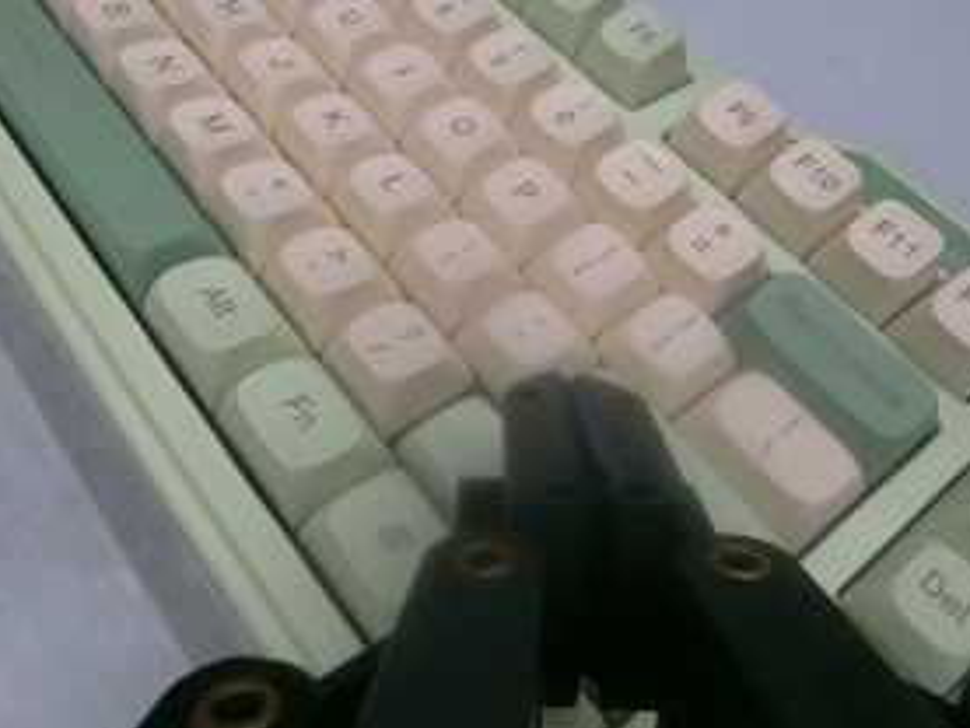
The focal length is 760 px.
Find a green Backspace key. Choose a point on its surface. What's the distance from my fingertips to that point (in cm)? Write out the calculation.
Where the fingertips would meet: pixel (562, 464), depth ≈ 11.2 cm
Green Backspace key: pixel (835, 372), depth ≈ 12.1 cm
Ahead = object depth - fingertip depth = 12.1 - 11.2 = 0.9 cm
Right of the fingertips ≈ 4.4 cm
Down from the fingertips ≈ -1.4 cm
Total distance = √(ahead² + right² + down²) = √(0.9² + 4.4² + (-1.4)²) = 4.7 cm
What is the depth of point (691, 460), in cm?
11.4
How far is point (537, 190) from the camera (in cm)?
13.6
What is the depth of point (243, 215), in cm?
12.5
